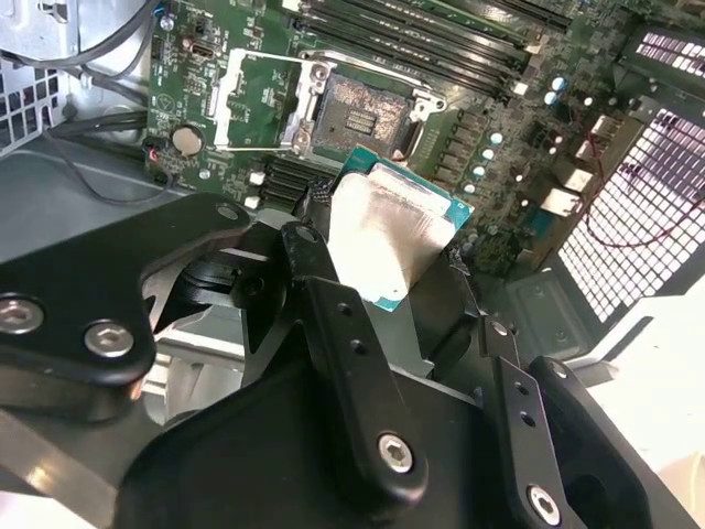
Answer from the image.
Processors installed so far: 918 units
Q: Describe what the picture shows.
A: A black gripper holds a processor with a metal lid over a green motherboard that has an open CPU socket, inside a computer case.
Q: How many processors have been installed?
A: 918 units have been installed so far.
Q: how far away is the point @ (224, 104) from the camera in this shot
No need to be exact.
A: It's 250 millimeters away.
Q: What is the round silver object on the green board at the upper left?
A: It looks like a coin cell battery.
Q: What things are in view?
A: In view are a black gripper, a processor, a green circuit board with a socket and memory slots, some cables, and metal grilles.
